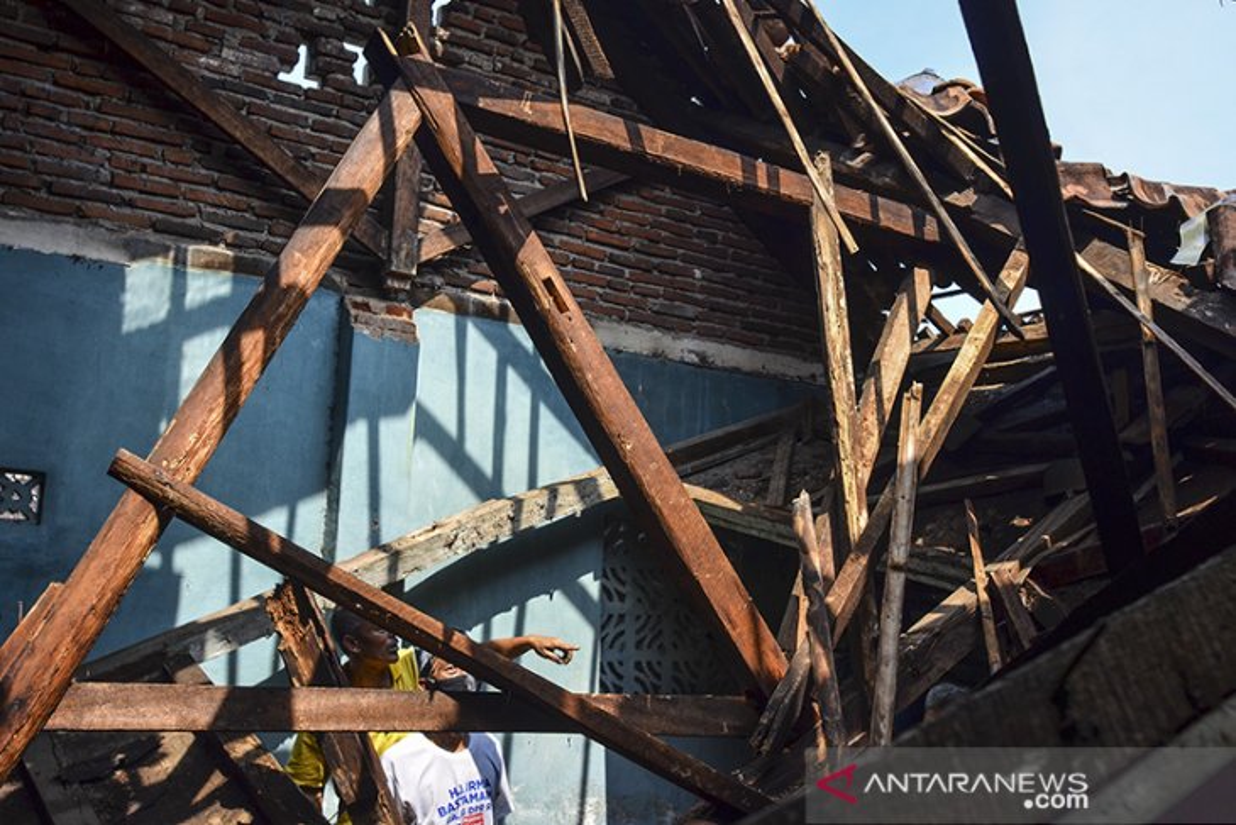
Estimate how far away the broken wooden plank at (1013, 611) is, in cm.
476.2
